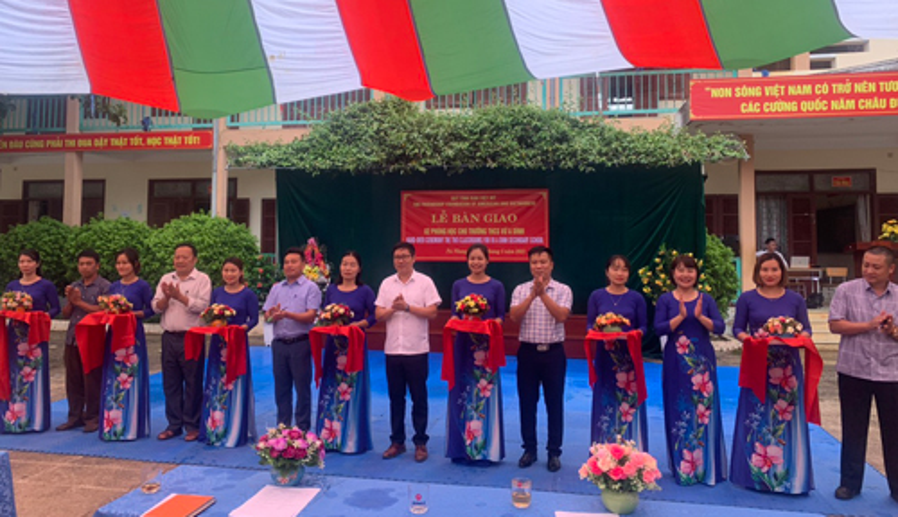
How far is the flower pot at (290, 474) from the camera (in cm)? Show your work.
Opposite edges: (271, 478), (304, 475)
Real size ≈ 18.6 cm
Apparent size = √((304 − 271)² + (478 − 475)²) = 33 px
Focal length ≈ 590 px
Distance = focal length × real size ÷ apparent size = 590 × 18.6 ÷ 33 = 332.5 cm
